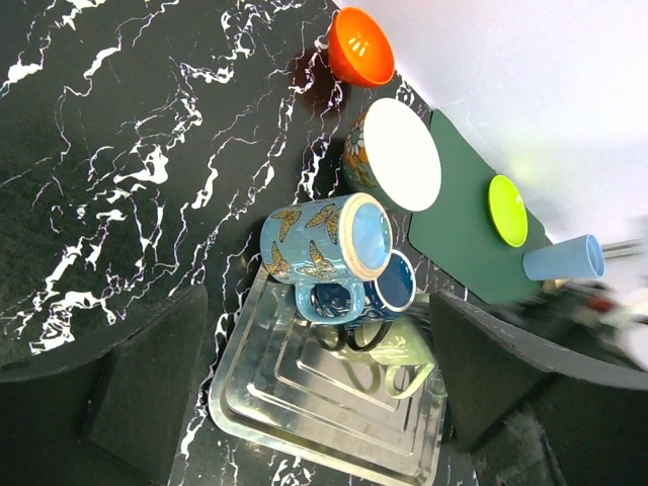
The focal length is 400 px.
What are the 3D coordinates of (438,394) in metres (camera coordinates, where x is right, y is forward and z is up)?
(0.165, 0.569, -0.214)

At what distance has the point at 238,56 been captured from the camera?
470 millimetres

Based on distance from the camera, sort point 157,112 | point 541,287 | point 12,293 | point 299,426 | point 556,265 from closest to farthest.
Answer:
point 12,293 < point 157,112 < point 299,426 < point 556,265 < point 541,287

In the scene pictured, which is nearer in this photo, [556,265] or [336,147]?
[336,147]

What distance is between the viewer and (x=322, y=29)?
1.898 ft

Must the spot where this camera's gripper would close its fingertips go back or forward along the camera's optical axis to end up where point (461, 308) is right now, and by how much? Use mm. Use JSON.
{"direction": "back", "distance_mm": 29}

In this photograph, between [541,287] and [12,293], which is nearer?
[12,293]

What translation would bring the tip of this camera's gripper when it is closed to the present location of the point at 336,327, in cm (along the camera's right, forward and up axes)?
(1.6, 33.0, -7.9)

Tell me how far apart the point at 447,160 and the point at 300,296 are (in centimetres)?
43.5

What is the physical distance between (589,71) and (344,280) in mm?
541

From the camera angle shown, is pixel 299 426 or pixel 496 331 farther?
pixel 299 426

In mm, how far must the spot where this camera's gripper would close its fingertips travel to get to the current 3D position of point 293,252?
237

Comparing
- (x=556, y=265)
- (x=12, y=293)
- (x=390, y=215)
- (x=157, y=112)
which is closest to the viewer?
(x=12, y=293)

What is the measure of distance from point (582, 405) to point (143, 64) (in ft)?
1.477

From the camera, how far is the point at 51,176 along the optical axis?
32.3 centimetres

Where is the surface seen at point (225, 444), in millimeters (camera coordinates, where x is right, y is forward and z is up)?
(-94, 368, -187)

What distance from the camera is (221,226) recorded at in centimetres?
41.2

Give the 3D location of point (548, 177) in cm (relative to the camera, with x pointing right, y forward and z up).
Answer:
(46.0, 80.9, 14.3)

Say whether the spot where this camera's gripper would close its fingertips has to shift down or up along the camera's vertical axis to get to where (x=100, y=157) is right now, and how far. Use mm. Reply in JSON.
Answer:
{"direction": "up", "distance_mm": 99}

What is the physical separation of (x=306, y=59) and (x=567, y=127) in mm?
483

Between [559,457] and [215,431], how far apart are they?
355mm

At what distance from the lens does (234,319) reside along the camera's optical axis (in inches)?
15.74

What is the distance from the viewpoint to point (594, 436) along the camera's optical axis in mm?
61

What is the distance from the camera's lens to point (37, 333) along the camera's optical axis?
0.974ft

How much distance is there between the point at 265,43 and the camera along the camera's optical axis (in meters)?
0.502

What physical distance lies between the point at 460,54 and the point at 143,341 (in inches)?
27.14

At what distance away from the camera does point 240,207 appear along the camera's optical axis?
430mm
